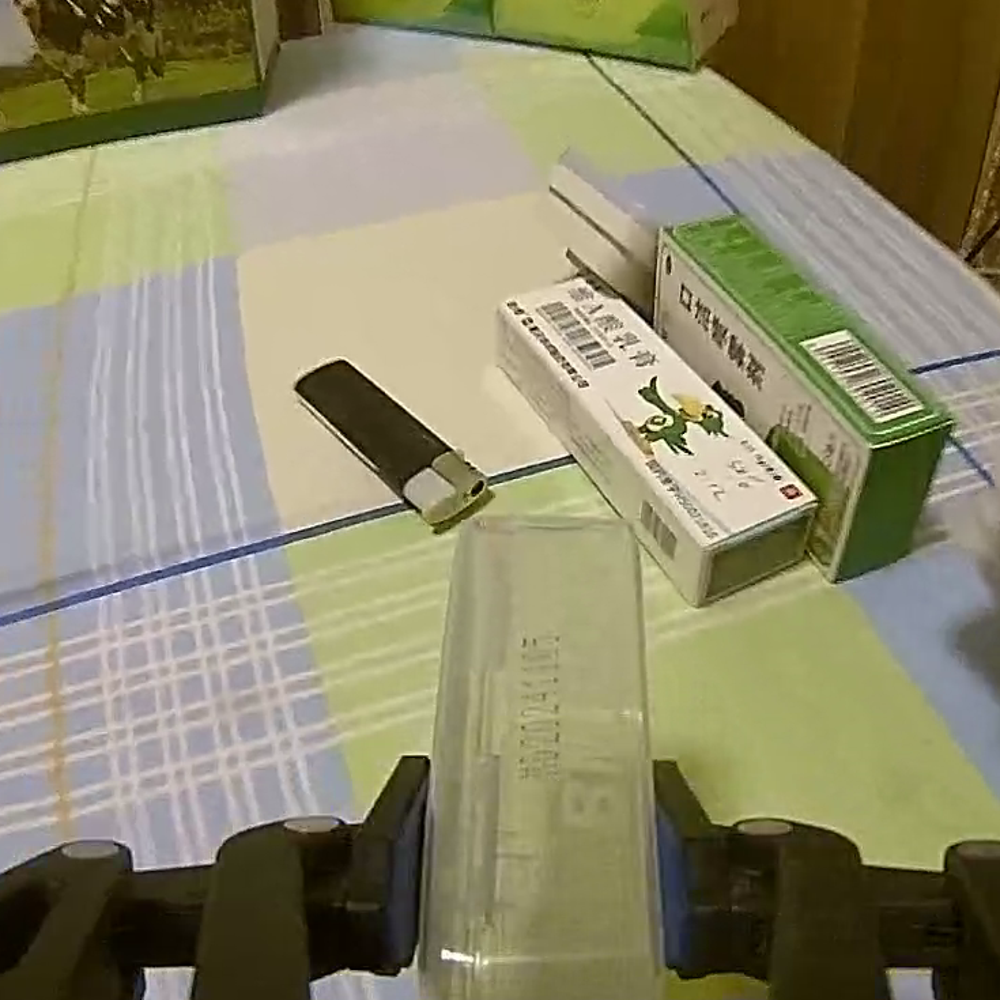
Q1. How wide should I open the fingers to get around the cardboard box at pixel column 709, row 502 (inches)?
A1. 1.8

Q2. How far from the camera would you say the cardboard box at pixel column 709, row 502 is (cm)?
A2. 27.8

